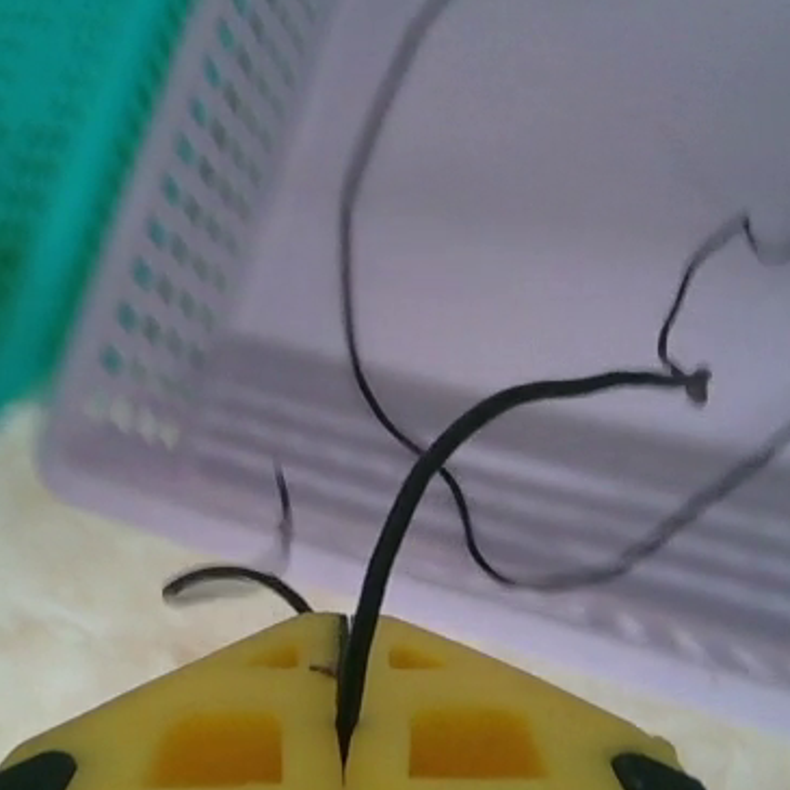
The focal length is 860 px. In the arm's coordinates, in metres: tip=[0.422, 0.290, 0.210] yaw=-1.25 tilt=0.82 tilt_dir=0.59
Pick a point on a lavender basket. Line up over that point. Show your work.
Lavender basket: at (193, 353)
Spot straight below the gripper: (484, 643)
Error right in the image ~ -0.107 m
Error up in the image ~ 0.100 m
Image right, in the arm's axes = (cos(yaw), sin(yaw)) = (cos(-1.25), sin(-1.25)) = (0.315, -0.949)
Image up, in the arm's axes = (-sin(yaw), cos(yaw)) = (0.949, 0.315)
Move = error right * image right + error up * image up = -0.107 * (0.315, -0.949) + 0.100 * (0.949, 0.315) = (0.061, 0.133) m
Target = tip + move = (0.422, 0.290) + (0.061, 0.133) = (0.483, 0.423) m
Distance to move = sqrt(0.061**2 + 0.133**2) = 0.146 m
Already lined up (within 0.02 m)? 0.146 >= 0.02, so no
